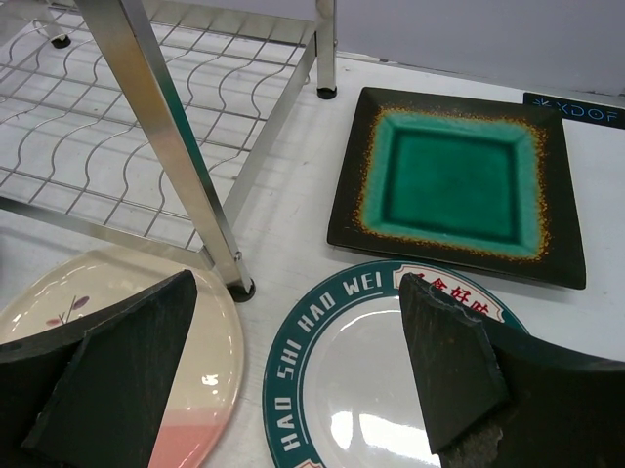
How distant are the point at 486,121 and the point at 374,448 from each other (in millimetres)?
331

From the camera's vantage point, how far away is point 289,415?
0.264 m

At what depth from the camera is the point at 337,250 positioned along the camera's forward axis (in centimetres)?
34.4

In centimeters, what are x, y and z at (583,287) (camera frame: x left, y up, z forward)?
(-21.0, -3.7, 29.5)

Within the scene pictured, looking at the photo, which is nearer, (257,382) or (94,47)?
(257,382)

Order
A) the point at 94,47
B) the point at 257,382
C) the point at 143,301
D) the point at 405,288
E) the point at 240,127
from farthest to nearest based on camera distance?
the point at 94,47 > the point at 240,127 > the point at 257,382 > the point at 405,288 > the point at 143,301

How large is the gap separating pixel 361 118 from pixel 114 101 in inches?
11.73

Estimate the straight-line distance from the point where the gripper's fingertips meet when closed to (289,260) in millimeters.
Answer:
193

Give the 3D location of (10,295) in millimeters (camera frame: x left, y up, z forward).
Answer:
(269, -50, 335)

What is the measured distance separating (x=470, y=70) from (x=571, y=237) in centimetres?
27.3

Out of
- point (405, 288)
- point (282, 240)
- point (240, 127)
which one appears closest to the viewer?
point (405, 288)

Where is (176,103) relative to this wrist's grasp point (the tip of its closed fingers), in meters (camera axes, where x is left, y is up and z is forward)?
(0.052, 0.074, 0.012)

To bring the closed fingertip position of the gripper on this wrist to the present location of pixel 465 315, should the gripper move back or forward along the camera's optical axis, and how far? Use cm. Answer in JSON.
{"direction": "back", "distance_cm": 5.0}

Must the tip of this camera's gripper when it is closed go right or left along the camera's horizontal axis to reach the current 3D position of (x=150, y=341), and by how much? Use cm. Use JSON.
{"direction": "left", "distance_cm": 4.1}

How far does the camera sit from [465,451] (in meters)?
0.088

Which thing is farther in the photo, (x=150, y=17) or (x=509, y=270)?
(x=150, y=17)

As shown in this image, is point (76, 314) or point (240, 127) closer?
point (76, 314)

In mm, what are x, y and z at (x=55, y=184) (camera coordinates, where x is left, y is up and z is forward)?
(271, 58, 397)

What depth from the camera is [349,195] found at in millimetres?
351

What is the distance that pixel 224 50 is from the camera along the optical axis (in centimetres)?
48.6

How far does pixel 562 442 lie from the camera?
5.8 cm

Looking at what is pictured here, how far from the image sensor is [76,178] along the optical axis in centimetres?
40.0

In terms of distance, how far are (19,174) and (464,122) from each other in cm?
47.8

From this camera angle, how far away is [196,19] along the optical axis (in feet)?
1.427

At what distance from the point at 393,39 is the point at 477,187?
246mm

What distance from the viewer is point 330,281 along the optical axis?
1.006 ft

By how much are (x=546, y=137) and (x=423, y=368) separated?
1.171 feet
